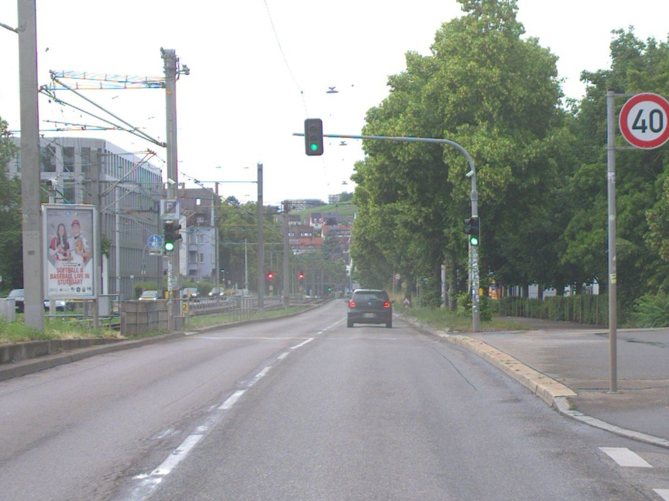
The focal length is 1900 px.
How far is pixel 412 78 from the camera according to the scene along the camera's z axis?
63580 mm

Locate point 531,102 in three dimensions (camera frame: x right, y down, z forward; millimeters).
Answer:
(6232, -4660, 60093)

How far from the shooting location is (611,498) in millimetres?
12121

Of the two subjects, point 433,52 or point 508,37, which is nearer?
point 508,37

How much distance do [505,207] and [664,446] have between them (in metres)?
45.3

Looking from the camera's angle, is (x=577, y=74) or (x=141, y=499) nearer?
(x=141, y=499)

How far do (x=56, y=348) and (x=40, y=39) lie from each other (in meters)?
6.01

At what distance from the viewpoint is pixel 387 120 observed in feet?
206

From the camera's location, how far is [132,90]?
2166 inches

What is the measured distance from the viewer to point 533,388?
23.1 meters

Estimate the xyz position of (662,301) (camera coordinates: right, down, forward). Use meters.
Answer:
(9.15, 1.41, 52.71)

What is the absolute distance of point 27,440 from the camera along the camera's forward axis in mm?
15922

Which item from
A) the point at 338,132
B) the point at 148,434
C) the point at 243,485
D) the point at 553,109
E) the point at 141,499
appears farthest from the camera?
the point at 553,109

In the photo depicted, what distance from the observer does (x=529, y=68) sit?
61.8 metres

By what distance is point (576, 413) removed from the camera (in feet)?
62.6

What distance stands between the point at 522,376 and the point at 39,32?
1187 centimetres

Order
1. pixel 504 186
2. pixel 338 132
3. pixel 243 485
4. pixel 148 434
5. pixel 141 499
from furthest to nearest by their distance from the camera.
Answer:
pixel 504 186 → pixel 338 132 → pixel 148 434 → pixel 243 485 → pixel 141 499

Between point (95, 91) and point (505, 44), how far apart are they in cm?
1334

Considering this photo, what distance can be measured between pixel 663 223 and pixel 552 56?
34.7 feet

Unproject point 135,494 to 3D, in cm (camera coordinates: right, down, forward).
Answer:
(-128, 156, 1225)

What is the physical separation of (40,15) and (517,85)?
94.2 feet

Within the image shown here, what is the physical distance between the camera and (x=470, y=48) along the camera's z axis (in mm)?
61711

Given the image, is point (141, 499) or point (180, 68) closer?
point (141, 499)
